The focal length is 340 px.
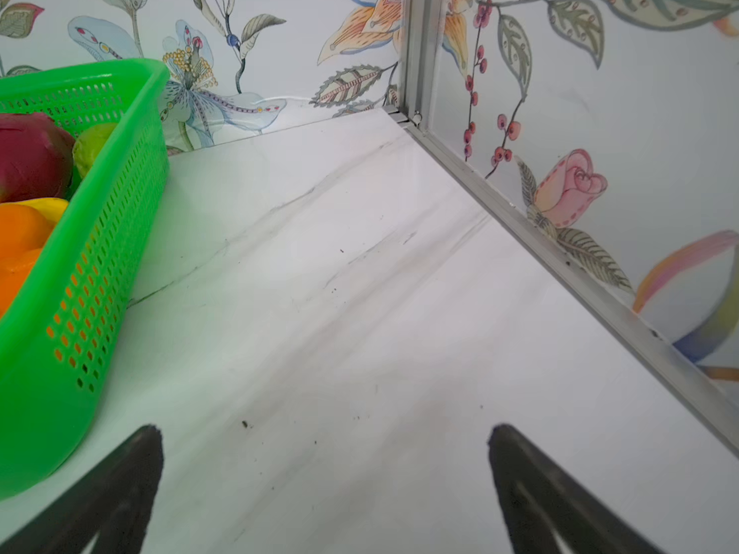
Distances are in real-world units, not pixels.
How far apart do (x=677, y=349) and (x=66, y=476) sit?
1.237ft

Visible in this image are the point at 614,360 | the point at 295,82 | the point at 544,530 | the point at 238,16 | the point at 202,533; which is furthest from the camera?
the point at 295,82

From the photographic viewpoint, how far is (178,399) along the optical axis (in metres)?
0.181

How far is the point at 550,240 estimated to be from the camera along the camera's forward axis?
33.1 centimetres

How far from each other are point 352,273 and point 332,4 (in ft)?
1.073

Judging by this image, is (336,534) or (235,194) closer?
(336,534)

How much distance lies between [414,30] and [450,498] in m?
0.447

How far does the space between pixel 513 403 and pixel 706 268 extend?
0.153m

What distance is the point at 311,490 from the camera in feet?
0.523

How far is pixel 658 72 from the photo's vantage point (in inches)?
8.87

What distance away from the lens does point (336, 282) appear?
9.39 inches

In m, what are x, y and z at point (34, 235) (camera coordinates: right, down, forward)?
(-0.235, -0.027, 0.202)

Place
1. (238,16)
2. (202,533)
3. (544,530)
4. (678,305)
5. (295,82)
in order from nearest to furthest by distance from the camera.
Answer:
1. (544,530)
2. (202,533)
3. (678,305)
4. (238,16)
5. (295,82)

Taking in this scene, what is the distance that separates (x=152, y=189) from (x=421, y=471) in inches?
10.83

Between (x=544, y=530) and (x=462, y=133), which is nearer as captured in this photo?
(x=544, y=530)

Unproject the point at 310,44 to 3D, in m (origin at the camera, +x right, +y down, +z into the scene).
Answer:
(-0.075, -0.272, 0.393)

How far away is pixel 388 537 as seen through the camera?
0.151 m

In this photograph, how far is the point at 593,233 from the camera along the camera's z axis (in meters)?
0.297

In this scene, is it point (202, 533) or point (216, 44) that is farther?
point (216, 44)

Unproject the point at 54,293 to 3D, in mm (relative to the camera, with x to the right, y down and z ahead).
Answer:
(-123, 6, 115)

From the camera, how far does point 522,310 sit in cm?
22.6

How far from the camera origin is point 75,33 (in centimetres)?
30.0

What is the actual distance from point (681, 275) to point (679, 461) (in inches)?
4.92
